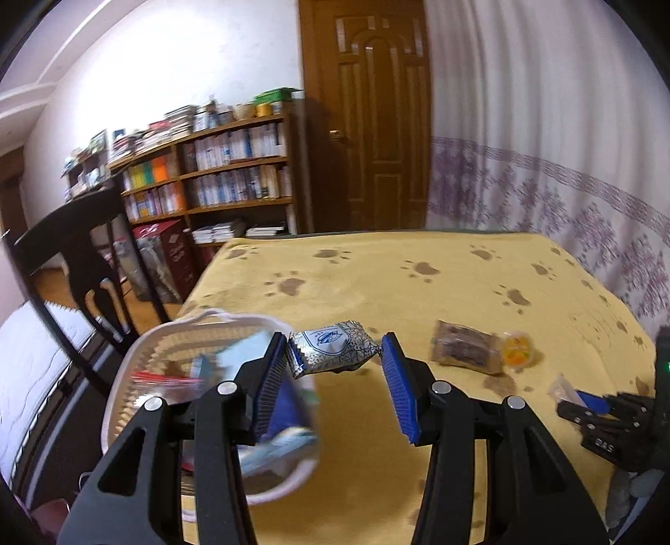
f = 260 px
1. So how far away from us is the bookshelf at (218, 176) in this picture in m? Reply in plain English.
1.50 meters.
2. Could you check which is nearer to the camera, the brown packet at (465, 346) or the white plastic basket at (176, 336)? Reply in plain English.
I'd say the white plastic basket.
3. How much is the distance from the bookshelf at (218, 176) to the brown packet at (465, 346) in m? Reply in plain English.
Around 1.71 meters.
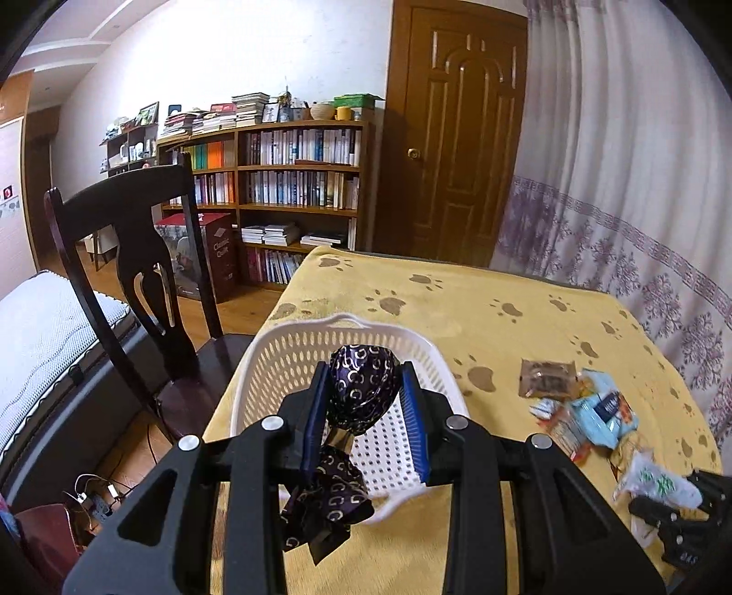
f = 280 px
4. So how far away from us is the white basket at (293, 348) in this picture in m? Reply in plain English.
0.25 meters.
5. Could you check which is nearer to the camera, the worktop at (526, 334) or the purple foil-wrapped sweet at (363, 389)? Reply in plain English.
I'd say the purple foil-wrapped sweet.
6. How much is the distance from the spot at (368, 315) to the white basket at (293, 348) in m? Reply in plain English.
Around 0.16 meters.
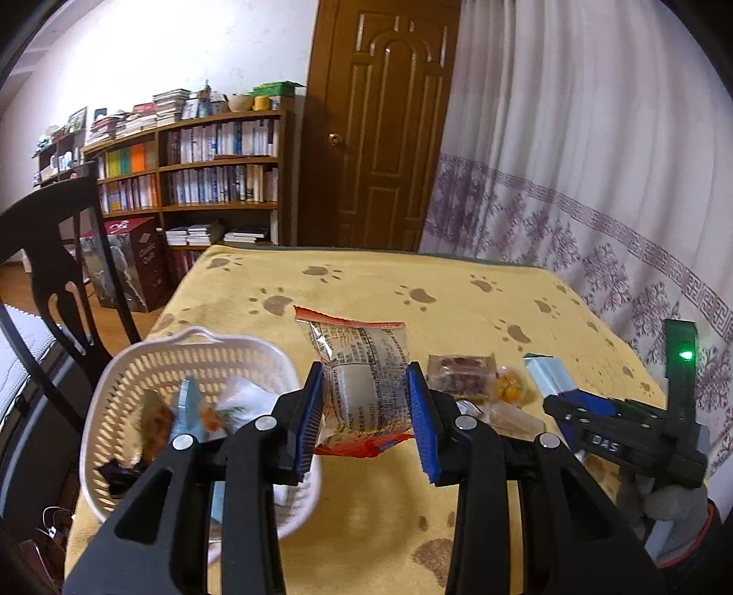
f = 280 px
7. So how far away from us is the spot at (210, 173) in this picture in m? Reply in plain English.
1.34 meters.
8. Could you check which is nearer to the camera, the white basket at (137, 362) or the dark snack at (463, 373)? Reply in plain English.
I'd say the white basket.
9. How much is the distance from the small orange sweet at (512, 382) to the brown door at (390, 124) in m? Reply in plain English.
Around 1.59 meters.
